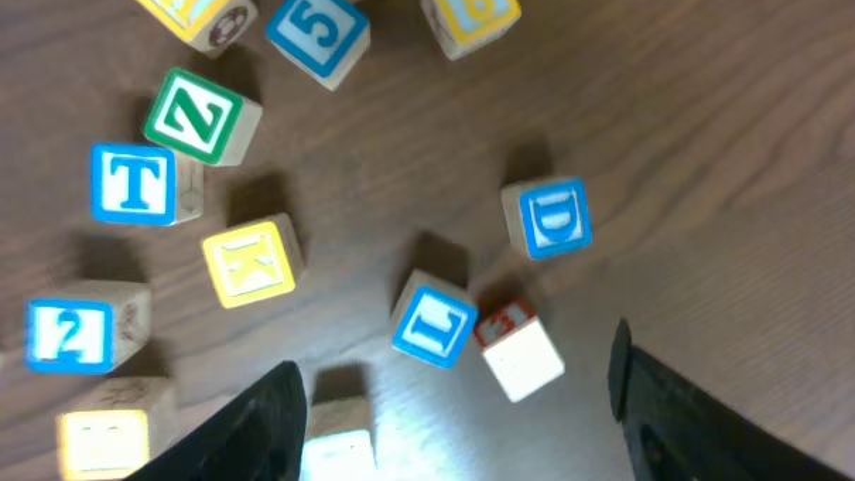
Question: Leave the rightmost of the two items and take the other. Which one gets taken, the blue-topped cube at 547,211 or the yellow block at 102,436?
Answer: the yellow block

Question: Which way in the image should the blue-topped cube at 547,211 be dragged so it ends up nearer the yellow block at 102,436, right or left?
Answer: left

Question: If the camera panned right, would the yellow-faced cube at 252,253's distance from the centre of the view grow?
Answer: yes

